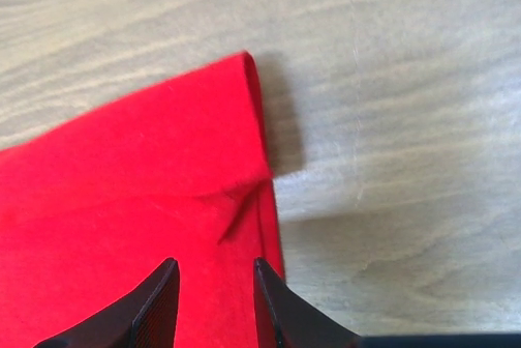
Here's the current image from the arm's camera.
Input: What lateral correction lines the TCP up with the red cloth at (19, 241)?
Output: 4.9 in left
Input: what is distance of the red cloth to the camera
Output: About 9.9 in
